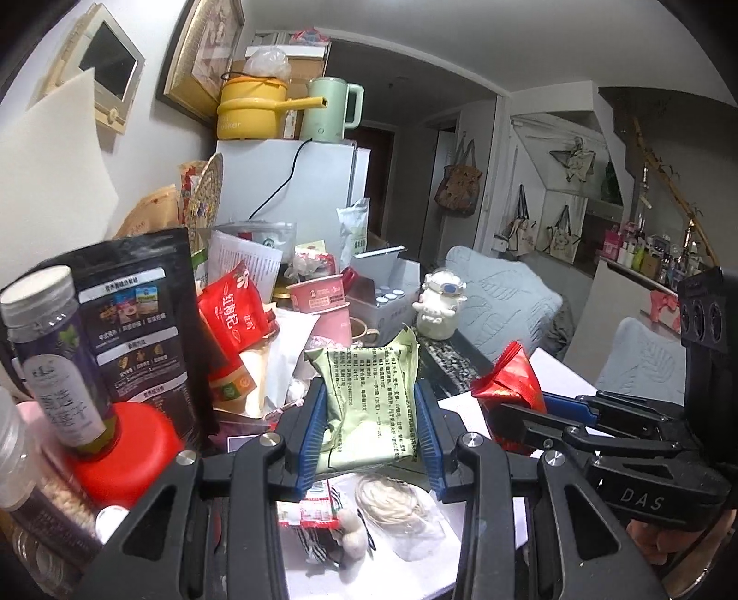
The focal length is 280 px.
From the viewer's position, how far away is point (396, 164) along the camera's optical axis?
3.487 metres

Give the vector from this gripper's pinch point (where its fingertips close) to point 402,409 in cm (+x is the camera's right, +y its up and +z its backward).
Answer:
(1.5, -0.6, 1.7)

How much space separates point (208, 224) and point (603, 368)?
1.959 meters

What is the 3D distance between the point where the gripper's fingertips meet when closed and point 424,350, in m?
0.502

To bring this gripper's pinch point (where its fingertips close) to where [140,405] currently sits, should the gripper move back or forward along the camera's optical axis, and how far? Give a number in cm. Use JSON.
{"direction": "forward", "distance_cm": 3.3}

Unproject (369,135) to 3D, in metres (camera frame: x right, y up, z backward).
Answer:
(0.023, 2.374, -3.281)

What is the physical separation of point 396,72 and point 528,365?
2.294 metres

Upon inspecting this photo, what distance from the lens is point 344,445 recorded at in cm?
10.4

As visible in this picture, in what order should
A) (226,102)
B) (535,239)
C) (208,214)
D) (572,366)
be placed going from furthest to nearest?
(535,239), (572,366), (226,102), (208,214)

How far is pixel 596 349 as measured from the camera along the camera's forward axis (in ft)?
4.264

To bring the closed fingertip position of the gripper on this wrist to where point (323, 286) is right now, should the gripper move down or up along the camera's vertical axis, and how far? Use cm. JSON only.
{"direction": "up", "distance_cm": 7.0}

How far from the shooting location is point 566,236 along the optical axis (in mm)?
2013

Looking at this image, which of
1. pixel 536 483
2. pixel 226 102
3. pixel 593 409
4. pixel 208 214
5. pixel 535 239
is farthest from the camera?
pixel 535 239

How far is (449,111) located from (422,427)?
294.5 cm

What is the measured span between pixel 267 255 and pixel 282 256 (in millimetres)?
47

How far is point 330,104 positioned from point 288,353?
83.1 centimetres

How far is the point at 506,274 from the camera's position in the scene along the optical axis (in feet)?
2.298

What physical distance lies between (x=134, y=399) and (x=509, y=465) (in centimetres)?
28.2

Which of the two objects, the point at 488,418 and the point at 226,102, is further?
the point at 226,102

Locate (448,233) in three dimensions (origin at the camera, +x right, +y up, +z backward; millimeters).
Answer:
(724, 700, -2395)

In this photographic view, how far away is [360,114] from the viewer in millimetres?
815

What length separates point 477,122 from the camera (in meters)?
1.754

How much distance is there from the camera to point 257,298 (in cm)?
38.0

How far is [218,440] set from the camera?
0.288 m

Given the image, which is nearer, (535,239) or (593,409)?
(593,409)

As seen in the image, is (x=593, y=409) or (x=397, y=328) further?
(x=397, y=328)

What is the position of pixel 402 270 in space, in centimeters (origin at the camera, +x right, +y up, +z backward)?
(8.7, 10.5, -70.2)
